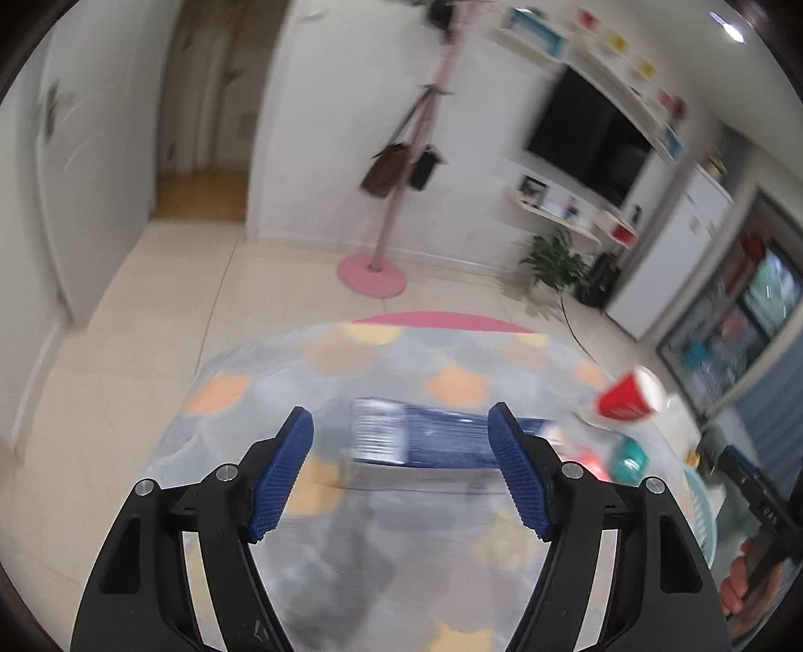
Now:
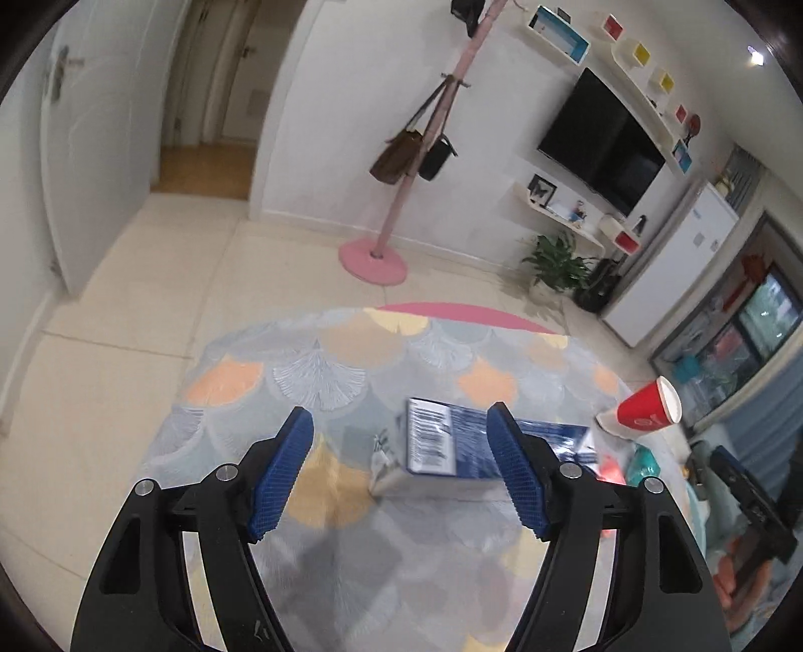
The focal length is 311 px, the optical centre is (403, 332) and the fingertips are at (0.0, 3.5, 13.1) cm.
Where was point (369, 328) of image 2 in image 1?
[347, 340]
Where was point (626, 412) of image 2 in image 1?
[605, 403]
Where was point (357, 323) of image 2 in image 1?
[336, 336]
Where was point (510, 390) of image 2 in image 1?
[482, 390]
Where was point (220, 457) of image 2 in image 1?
[217, 460]
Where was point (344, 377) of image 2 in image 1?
[327, 386]
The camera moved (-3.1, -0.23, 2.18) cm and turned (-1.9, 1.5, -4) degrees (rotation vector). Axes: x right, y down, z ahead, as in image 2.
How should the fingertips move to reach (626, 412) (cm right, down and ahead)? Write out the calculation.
Match in image 1: (605, 403)
Lens distortion: too large to triangulate
Depth by eye ≈ 23.4 cm
Right of the camera ≈ 21.4 cm
Down from the camera ≈ 7.6 cm
Offset = (right, down, depth) - fingertips = (21.4, 7.6, 23.4) - (0.0, 3.5, 13.1) = (21.4, 4.1, 10.3) cm
Between the fingers? no
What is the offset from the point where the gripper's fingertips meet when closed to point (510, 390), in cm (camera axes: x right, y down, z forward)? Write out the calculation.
Match in image 1: (482, 390)
Lens distortion: small
With the camera's turn undone = (482, 390) rotated by (1.9, -1.5, 4) degrees = (469, 384)
Shift in x = 469 - 510 = -41 px
Pixels from centre = 469 - 403 = 66 px
Depth = (focal length · move right - pixels from centre · move ahead) / shift = (311 · (-3.1) - 66 · 2.18) / (-41) = (-964.1 - 143.88) / (-41) = -1107.98 / (-41) = 27.0 cm
Right of the camera ≈ 9.9 cm
Down from the camera ≈ 5.3 cm
Offset = (right, down, depth) - fingertips = (9.9, 5.3, 27.0) - (0.0, 3.5, 13.1) = (9.9, 1.8, 13.9) cm
Between the fingers? no
